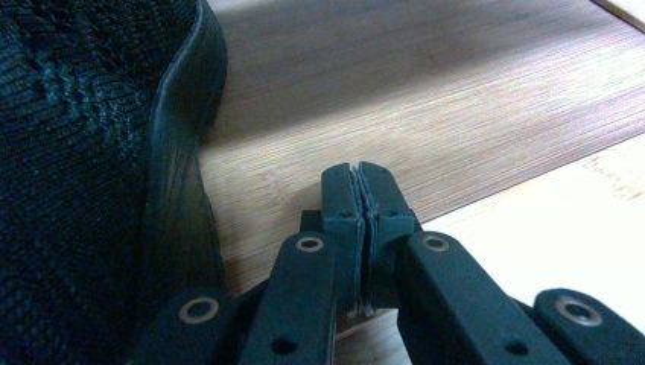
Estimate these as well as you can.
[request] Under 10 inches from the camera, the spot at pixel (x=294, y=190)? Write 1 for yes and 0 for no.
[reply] 1
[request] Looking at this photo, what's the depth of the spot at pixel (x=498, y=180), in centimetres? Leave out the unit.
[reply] 12.1
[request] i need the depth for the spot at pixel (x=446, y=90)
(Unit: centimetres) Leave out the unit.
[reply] 14.6
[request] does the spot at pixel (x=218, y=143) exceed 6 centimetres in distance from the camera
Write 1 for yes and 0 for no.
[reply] 1
